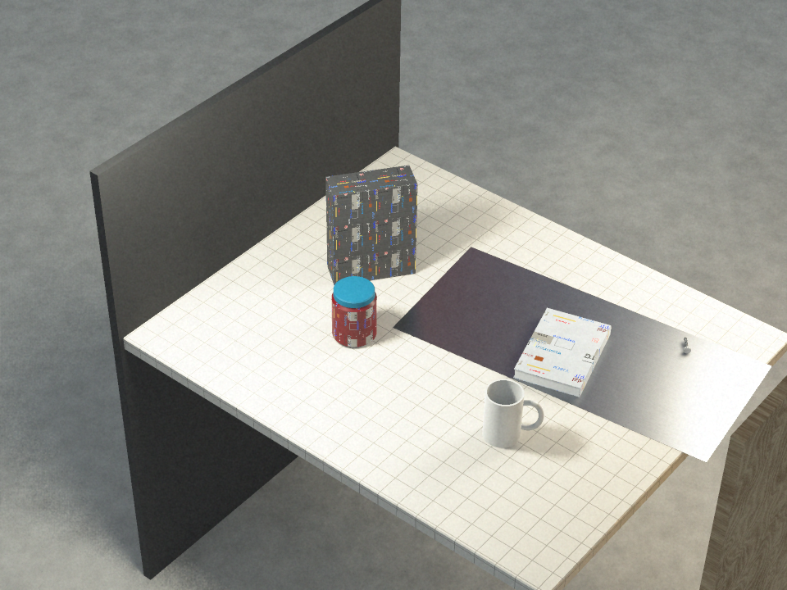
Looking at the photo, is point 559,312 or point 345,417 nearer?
point 345,417

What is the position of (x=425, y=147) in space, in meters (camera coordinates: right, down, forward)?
(0.090, -0.418, 4.661)

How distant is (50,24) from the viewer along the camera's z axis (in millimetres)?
5150

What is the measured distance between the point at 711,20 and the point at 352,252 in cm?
250.7

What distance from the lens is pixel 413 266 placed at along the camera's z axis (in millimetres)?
3156

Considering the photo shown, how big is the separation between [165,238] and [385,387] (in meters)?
0.488

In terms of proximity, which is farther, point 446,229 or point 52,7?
point 52,7

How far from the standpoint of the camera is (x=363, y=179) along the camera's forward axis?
3036 millimetres

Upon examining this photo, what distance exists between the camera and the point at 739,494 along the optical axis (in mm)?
2179

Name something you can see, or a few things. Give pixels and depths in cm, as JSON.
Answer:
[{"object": "box", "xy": [371, 224], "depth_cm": 306.3}, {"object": "mug", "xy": [506, 413], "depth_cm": 276.1}]

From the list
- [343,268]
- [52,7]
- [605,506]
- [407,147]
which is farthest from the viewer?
[52,7]

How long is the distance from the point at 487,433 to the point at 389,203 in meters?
0.497

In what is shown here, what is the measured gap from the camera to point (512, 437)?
280.5 cm

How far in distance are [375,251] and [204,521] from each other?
79.7cm

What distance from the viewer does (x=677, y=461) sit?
9.215 ft

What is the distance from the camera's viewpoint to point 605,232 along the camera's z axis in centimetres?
437.3

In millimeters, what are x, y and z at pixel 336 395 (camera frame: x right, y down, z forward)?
(-101, 178, 2909)

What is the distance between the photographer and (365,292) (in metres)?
2.956
